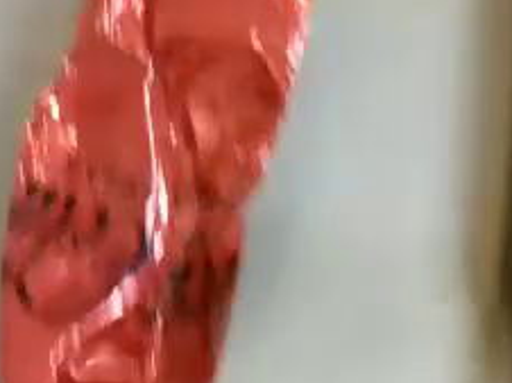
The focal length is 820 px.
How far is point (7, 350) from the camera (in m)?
0.177
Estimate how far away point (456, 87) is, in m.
0.229
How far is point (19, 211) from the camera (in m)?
0.176
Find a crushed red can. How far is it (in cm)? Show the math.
Position in the image: (150, 132)
Endpoints: (27, 119), (261, 173)
Span in pixels = √((261 − 27)² + (173 − 119)²) = 240 px
Physical span ≈ 5.1 cm
Depth = focal length × physical span / span in pixels = 820 × 5.1 / 240 = 17.4 cm
